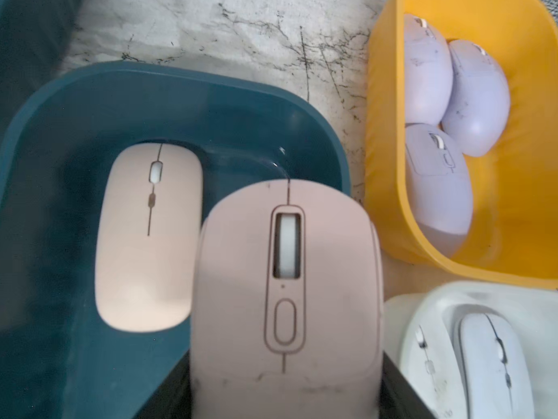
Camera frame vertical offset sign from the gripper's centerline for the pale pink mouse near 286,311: Up.
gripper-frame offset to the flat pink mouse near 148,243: 8.1 cm left, 0.4 cm up, 6.7 cm forward.
